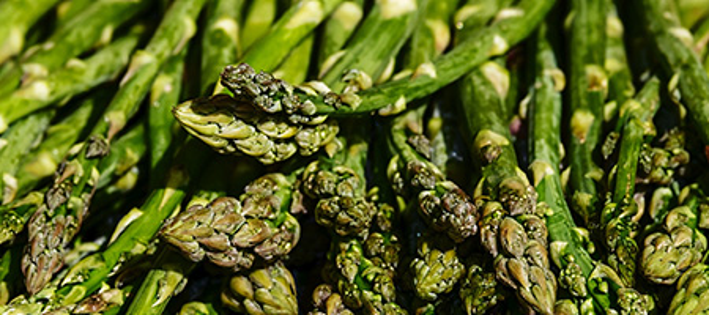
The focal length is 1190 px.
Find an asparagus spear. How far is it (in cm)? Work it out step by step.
Location: (624, 183)
Edges: (621, 277), (649, 81)
Span in the image = √((649 − 621)² + (277 − 81)²) = 198 px
Real span ≈ 7.5 cm
Depth = focal length × real span / span in the image = 1190 × 7.5 / 198 = 45.1 cm
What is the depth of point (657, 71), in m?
0.52
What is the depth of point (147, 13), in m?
0.59
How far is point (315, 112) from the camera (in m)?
0.45
